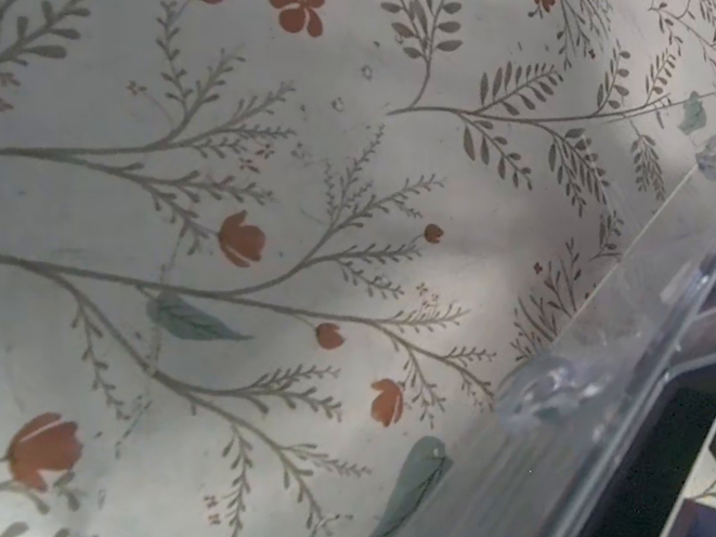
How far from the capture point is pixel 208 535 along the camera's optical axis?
17.6 centimetres

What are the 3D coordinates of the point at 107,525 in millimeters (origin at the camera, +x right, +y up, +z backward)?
(-44, -46, -166)

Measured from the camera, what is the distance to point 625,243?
281 millimetres

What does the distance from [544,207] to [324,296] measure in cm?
9.4

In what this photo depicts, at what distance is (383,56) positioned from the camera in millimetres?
216

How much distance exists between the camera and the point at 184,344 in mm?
177

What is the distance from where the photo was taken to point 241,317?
0.18 metres

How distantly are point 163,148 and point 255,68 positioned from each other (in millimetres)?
30

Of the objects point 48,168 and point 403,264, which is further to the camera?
point 403,264

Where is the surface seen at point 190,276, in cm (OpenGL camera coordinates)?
(-3.3, -0.1, -17.8)

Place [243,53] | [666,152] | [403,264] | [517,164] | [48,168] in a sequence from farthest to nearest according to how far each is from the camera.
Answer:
[666,152] > [517,164] > [403,264] > [243,53] > [48,168]

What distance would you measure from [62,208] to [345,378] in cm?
7.3

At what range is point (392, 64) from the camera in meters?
0.22

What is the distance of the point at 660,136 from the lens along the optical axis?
1.003ft

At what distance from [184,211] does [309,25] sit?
58 millimetres

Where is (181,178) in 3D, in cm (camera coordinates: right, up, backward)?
(-3.6, 1.9, -17.9)

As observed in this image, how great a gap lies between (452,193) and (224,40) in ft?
0.25

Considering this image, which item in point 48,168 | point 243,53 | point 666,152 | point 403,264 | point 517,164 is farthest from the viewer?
point 666,152

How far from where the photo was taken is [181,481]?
174mm

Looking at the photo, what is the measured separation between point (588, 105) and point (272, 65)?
137mm

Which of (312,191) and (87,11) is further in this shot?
(312,191)

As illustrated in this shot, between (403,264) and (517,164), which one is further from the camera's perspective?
(517,164)

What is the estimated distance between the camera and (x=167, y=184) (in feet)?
0.58
